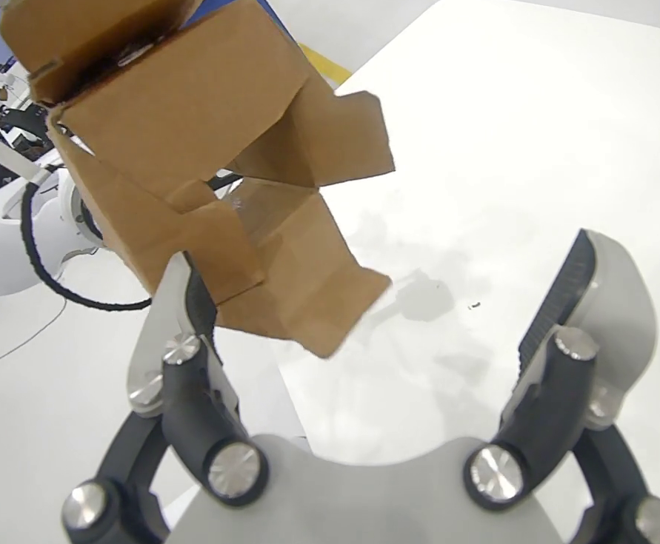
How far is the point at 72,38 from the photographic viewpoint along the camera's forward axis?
0.306 ft

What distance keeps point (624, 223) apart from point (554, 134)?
0.433ft

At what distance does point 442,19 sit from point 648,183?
1.498 feet

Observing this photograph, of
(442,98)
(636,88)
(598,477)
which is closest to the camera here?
(598,477)

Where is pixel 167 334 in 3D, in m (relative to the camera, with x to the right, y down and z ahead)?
(-0.041, 0.016, 0.095)

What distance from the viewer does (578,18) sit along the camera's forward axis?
408 mm

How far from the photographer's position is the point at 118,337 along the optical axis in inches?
74.34

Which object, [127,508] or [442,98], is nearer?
[127,508]

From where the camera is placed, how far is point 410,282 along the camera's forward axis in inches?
14.93

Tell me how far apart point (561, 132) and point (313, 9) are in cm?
301.4

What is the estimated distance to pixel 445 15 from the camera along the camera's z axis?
559 millimetres

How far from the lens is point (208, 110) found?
0.12 metres

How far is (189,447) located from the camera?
0.237 ft

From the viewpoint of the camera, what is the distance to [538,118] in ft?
1.24

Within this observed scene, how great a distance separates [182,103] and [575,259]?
0.13 metres

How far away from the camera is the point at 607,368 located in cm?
7.4

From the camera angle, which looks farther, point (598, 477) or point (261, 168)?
point (261, 168)

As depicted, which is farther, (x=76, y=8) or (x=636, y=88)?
(x=636, y=88)

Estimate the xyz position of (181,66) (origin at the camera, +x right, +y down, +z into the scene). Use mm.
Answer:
(-50, -70, 117)

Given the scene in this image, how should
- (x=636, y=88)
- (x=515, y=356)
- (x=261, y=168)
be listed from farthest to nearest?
(x=636, y=88) → (x=515, y=356) → (x=261, y=168)

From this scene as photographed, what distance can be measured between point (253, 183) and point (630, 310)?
165 mm

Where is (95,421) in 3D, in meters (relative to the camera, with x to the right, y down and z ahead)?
(-1.027, 0.661, 1.675)

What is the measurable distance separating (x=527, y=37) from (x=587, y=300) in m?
0.55
